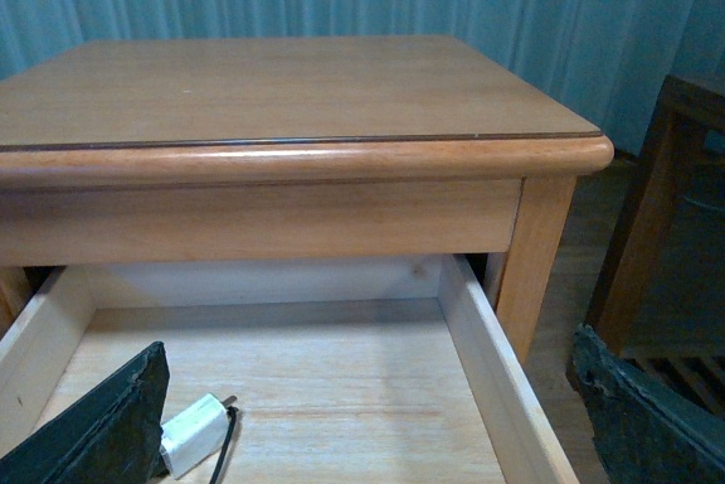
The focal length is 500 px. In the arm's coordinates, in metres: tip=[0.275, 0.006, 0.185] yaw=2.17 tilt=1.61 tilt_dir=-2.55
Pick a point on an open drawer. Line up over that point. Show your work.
Open drawer: pixel (486, 376)
Where the gripper would land: below the picture
Gap right in the picture ≈ 0.100 m
Gap up in the picture ≈ 0.187 m
Picture right, in the arm's axes = (cos(yaw), sin(yaw)) = (cos(2.17), sin(2.17)) = (-0.564, 0.826)
Picture up, in the arm's axes = (-sin(yaw), cos(yaw)) = (-0.826, -0.564)
Move = gap right * picture right + gap up * picture up = 0.100 * (-0.564, 0.826) + 0.187 * (-0.826, -0.564) = (-0.211, -0.023) m
Target = tip + move = (0.275, 0.006) + (-0.211, -0.023) = (0.064, -0.017) m
Length of the move = sqrt((-0.211)^2 + (-0.023)^2) = 0.212 m
Lined up before the move (within 0.02 m)? 0.212 >= 0.02, so no
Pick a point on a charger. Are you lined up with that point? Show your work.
Charger: pixel (193, 435)
Where the gripper would land: below the picture
Gap right in the picture ≈ -0.095 m
Gap up in the picture ≈ 0.144 m
Picture right, in the arm's axes = (cos(yaw), sin(yaw)) = (cos(2.17), sin(2.17)) = (-0.564, 0.826)
Picture up, in the arm's axes = (-sin(yaw), cos(yaw)) = (-0.826, -0.564)
Move = gap right * picture right + gap up * picture up = -0.095 * (-0.564, 0.826) + 0.144 * (-0.826, -0.564) = (-0.065, -0.160) m
Target = tip + move = (0.275, 0.006) + (-0.065, -0.160) = (0.210, -0.154) m
Length of the move = sqrt((-0.065)^2 + (-0.160)^2) = 0.173 m
Lined up (within 0.02 m)? 0.173 >= 0.02, so no
